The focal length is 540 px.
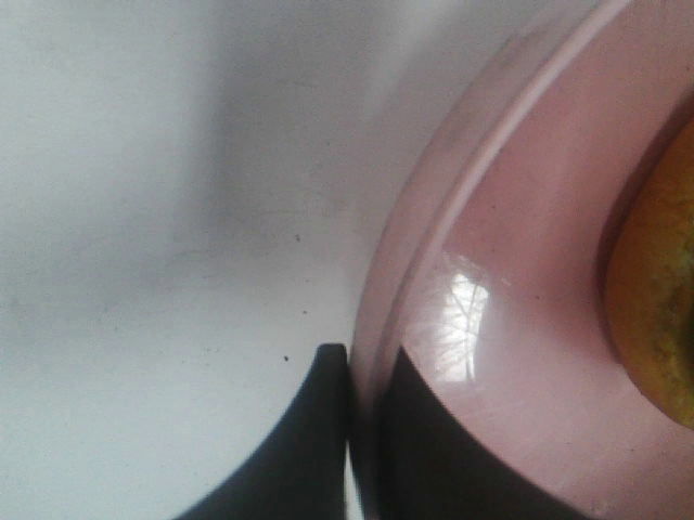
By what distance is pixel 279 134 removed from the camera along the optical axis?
14.7cm

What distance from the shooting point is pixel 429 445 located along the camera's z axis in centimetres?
7.7

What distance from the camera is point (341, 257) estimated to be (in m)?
0.169

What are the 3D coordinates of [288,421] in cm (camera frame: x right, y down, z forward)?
(-0.9, 2.7, 8.2)

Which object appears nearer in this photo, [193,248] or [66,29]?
[66,29]

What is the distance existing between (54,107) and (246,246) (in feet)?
0.190

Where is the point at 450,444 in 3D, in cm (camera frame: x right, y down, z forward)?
(1.5, 2.9, 7.7)

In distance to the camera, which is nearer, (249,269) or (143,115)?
(143,115)

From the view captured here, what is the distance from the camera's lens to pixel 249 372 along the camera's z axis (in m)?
0.169

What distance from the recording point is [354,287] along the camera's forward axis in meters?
0.175

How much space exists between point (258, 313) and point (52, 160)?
6.9 cm

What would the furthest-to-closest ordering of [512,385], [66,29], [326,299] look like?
[326,299], [512,385], [66,29]

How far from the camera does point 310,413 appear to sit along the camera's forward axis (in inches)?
3.32

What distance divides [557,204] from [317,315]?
0.262 feet

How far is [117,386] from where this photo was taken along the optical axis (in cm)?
15.2

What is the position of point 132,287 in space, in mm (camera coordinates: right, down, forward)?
(-57, 13, 144)

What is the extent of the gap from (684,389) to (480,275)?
60mm

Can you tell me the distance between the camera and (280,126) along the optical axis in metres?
0.147

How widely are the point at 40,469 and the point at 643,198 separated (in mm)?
175

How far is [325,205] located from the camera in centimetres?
16.1

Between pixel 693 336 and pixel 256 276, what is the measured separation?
11.4 centimetres

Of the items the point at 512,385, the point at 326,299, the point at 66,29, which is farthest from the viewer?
the point at 326,299

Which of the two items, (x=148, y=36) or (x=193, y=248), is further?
(x=193, y=248)
